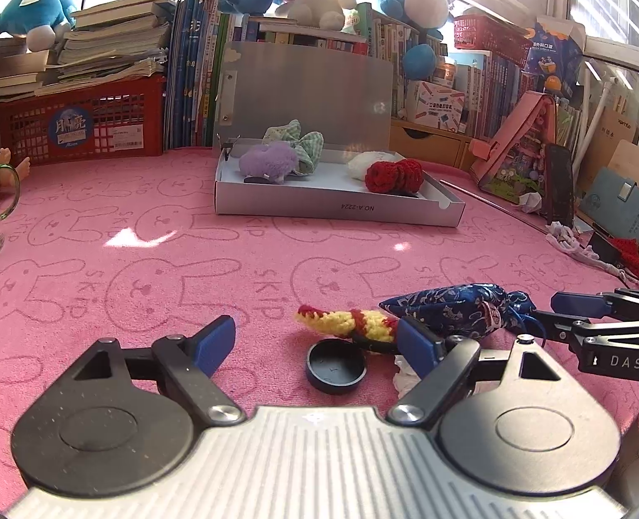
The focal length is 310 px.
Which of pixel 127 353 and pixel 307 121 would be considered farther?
pixel 307 121

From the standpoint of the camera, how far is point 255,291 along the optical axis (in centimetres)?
21.8

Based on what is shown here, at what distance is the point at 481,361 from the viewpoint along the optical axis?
0.290ft

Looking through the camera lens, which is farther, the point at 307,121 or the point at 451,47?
the point at 451,47

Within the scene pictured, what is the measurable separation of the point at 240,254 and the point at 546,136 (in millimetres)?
602

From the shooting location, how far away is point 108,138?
418mm

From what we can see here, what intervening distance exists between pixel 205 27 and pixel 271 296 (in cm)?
46.9

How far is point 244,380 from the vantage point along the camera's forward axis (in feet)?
0.509

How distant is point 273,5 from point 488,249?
62.8cm

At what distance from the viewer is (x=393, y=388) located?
16.4 centimetres

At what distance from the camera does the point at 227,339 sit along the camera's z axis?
12.9cm

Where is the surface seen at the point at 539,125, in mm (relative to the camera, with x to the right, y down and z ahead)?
(436, -261, 458)

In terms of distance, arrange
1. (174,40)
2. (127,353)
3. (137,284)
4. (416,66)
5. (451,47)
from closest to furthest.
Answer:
(127,353) < (137,284) < (174,40) < (416,66) < (451,47)

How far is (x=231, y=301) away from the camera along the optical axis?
205 millimetres

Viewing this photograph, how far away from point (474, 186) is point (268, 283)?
1.736 ft

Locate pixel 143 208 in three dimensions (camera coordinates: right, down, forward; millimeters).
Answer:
(-189, -54, 294)

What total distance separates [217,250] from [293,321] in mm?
100

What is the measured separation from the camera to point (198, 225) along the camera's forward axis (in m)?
0.281

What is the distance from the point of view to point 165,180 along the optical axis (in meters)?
0.367

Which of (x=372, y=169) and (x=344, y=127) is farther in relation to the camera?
(x=344, y=127)

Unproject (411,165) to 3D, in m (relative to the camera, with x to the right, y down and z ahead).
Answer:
(0.131, -0.134, 0.417)

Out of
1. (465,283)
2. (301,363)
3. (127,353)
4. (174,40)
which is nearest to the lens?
(127,353)

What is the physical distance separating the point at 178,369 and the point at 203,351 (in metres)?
0.027
